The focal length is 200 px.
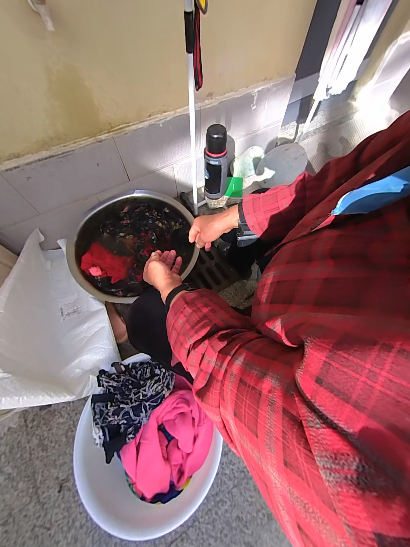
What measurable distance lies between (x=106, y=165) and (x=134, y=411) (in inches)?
36.09

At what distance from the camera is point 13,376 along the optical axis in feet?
1.593

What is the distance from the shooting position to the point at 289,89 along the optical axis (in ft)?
3.585

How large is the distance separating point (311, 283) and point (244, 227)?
0.279 m

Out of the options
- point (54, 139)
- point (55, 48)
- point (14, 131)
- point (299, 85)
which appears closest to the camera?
point (55, 48)

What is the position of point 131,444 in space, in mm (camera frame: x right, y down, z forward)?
(-204, 475, 543)

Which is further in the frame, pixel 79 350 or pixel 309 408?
pixel 79 350

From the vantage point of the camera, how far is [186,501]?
1.671 feet

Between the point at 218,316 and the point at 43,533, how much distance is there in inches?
34.39

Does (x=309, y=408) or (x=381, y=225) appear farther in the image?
(x=381, y=225)

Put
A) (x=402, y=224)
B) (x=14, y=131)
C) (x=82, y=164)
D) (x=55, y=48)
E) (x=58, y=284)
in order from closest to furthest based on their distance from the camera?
(x=402, y=224) < (x=55, y=48) < (x=14, y=131) < (x=82, y=164) < (x=58, y=284)

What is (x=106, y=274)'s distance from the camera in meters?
0.814

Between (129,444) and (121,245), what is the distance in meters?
0.722

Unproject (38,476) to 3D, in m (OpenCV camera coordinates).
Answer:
(-0.517, 0.631, 0.607)

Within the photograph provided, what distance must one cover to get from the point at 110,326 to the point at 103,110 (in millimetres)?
782

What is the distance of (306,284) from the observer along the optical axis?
0.163 meters

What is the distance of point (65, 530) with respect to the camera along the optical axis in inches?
21.84

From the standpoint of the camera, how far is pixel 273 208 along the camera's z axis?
0.365 m

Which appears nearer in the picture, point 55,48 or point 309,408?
point 309,408

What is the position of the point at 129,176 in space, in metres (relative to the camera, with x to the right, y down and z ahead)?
(-0.357, -0.460, 0.928)

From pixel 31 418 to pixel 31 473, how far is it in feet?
0.501

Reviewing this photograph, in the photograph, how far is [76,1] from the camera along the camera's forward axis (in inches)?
20.12

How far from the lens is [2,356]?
49.6cm
